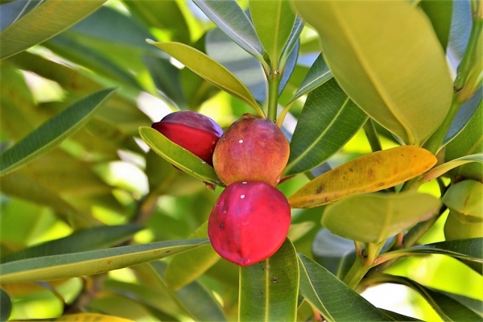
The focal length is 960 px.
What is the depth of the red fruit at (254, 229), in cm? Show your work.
Edge pixels: (249, 181), (249, 265)
Physical size ≈ 3.0 cm
Size in pixels = 265 − 181 = 84 px
Depth = focal length × physical size ÷ size in pixels = 960 × 3.0 ÷ 84 = 34.3 cm
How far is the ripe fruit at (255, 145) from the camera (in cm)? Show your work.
Edge pixels: (213, 151), (289, 150)
Physical size ≈ 2.9 cm
Size in pixels = √((289 − 213)² + (151 − 150)²) = 76 px
Depth = focal length × physical size ÷ size in pixels = 960 × 2.9 ÷ 76 = 36.6 cm
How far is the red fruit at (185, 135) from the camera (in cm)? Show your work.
Edge pixels: (151, 124), (212, 162)
Physical size ≈ 2.9 cm
Size in pixels = √((212 − 151)² + (162 − 124)²) = 72 px
Depth = focal length × physical size ÷ size in pixels = 960 × 2.9 ÷ 72 = 38.7 cm
